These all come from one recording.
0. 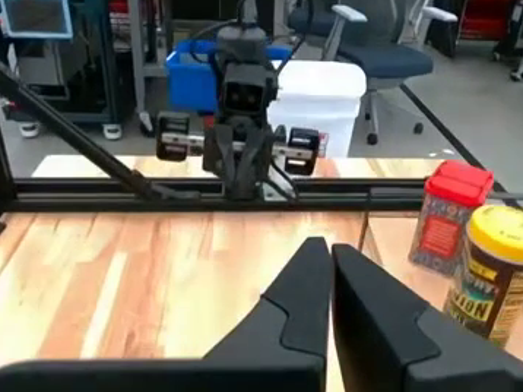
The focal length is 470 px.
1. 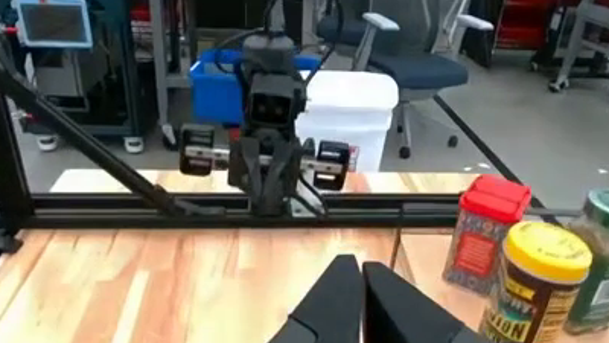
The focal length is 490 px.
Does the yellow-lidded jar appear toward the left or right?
Right
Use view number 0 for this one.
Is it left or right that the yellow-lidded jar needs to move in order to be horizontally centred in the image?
Left
